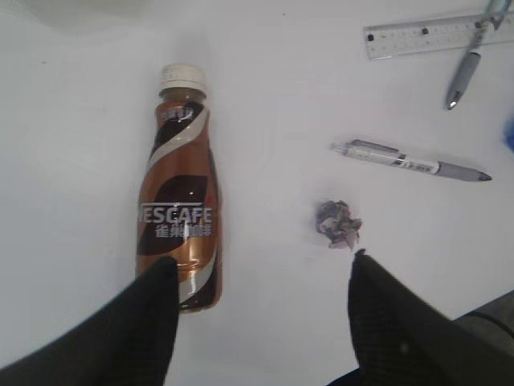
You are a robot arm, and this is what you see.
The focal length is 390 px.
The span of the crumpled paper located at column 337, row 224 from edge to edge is 4 cm.
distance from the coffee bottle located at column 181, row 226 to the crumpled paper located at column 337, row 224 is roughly 12 cm
